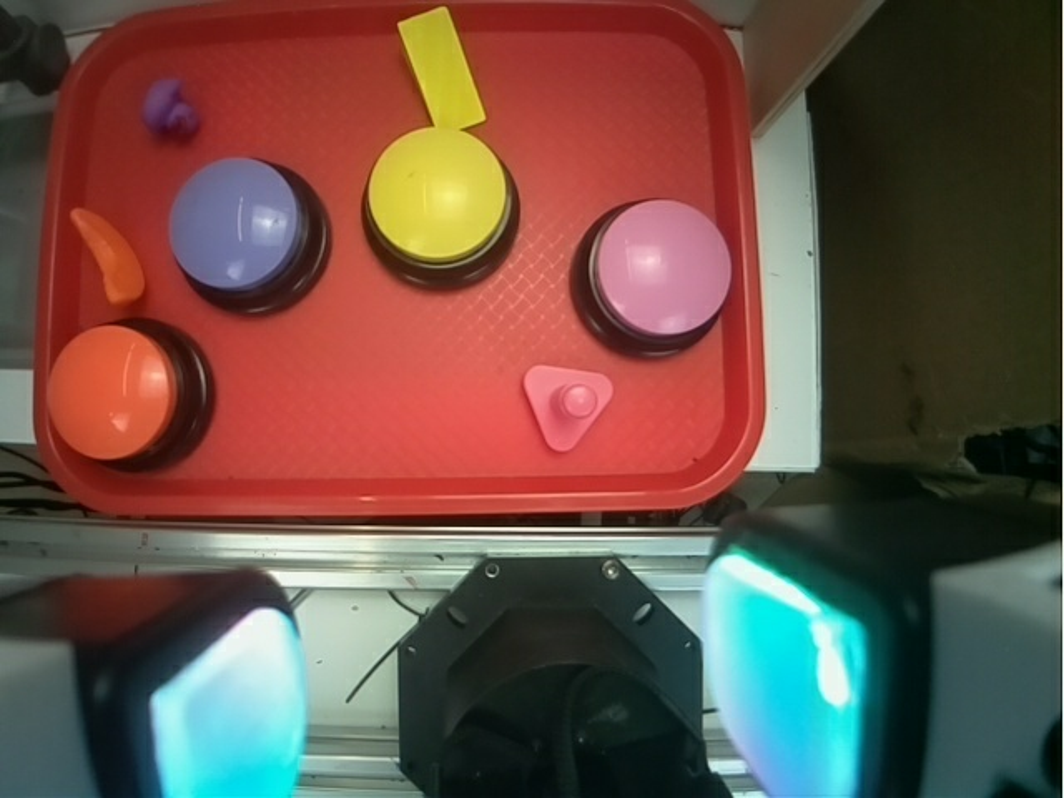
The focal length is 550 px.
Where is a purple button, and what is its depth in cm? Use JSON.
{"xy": [245, 228], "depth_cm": 26.4}
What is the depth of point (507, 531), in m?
0.286
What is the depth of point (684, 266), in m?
0.270
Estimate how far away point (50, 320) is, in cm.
28.0
